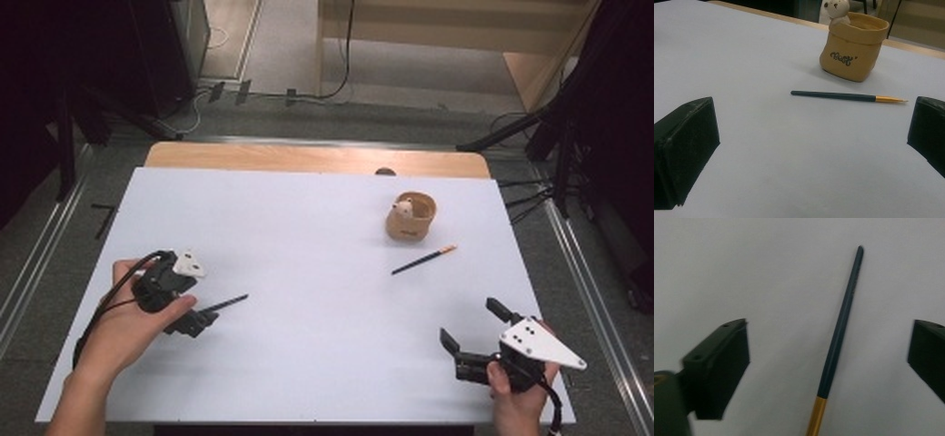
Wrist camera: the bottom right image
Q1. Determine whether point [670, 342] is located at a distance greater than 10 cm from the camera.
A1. yes

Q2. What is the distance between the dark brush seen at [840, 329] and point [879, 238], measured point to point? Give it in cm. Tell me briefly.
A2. The estimated distance from point [879, 238] to the dark brush seen at [840, 329] is 7.6 cm.

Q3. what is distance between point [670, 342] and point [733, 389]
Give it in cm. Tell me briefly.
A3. The estimated distance from point [733, 389] to point [670, 342] is 10.6 cm.

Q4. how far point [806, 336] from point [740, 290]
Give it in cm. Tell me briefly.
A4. From point [806, 336] to point [740, 290] it is 6.3 cm.

